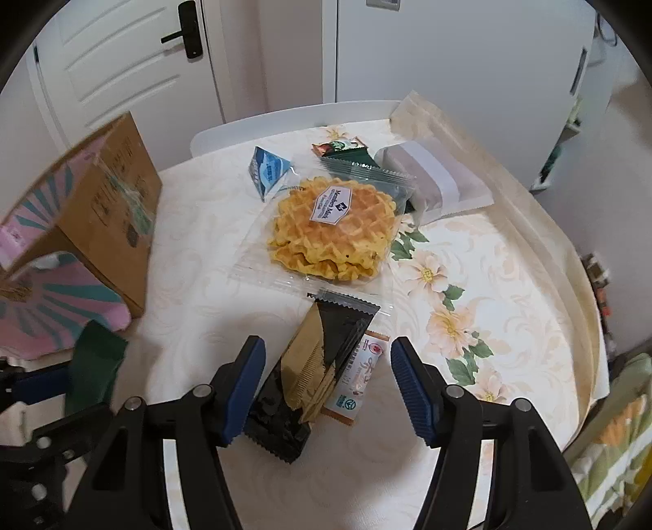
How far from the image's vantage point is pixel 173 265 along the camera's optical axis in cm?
17.3

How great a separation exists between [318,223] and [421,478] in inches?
6.58

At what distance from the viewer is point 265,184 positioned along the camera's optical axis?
204 millimetres

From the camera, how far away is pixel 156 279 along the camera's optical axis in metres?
0.166

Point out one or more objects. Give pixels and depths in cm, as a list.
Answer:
- white-banded pouch (435, 180): 17.5 cm
- small white stick packet (362, 374): 13.1 cm
- blue triangular packet (267, 170): 19.9 cm

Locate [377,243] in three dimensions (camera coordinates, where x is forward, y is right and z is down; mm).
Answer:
(151, 31, -22)

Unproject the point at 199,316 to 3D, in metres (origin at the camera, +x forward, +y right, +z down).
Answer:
(0.152, -0.085, 0.026)

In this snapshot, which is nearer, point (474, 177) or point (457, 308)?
point (457, 308)

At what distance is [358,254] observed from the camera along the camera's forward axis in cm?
14.6

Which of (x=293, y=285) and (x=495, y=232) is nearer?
(x=293, y=285)

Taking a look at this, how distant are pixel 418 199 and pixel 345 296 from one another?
10.1 cm

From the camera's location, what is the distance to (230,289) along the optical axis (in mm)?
162

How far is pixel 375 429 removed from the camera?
11.8 cm

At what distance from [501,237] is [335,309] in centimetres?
17.0

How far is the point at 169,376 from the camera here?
12.9cm

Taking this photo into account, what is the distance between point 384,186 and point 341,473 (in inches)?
7.73

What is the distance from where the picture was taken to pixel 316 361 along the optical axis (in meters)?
0.125

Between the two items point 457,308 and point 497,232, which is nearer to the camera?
point 457,308
